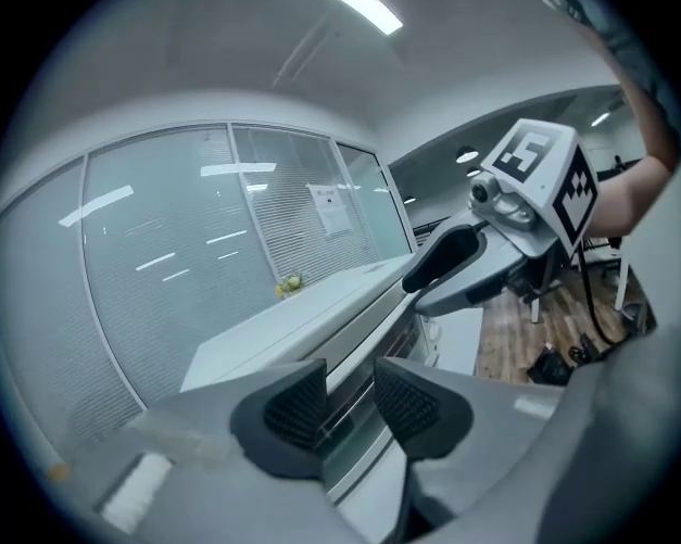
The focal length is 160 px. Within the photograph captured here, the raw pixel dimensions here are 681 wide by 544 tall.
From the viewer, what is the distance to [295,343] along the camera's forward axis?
0.14 m

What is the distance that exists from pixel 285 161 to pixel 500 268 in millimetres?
1522

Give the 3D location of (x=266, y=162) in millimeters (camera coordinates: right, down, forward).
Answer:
(-569, -839, 1071)

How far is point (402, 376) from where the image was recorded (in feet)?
0.23

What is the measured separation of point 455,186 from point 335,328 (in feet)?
18.10

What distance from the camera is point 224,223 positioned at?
865 mm

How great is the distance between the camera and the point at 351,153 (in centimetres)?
177.5

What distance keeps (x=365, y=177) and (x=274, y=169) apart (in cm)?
121.0

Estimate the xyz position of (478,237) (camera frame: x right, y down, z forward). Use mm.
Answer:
(121, -31, 116)

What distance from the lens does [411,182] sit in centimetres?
452.9

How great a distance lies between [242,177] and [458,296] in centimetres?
131.7

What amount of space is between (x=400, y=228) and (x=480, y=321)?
207.8 cm

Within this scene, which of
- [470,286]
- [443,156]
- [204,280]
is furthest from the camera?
[443,156]

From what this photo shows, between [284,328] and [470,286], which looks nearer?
[470,286]

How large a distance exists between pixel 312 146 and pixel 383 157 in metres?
1.32

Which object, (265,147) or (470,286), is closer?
(470,286)

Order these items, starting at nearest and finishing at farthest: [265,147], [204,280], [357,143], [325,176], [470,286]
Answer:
[470,286], [204,280], [265,147], [325,176], [357,143]

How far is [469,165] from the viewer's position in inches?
129.21

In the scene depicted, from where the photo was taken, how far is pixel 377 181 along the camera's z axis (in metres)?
2.06

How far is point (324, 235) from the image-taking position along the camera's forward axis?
131.7 centimetres

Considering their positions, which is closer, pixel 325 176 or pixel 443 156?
pixel 325 176

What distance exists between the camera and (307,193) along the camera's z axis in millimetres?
1271

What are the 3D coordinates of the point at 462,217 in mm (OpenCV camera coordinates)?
(127, -58, 143)
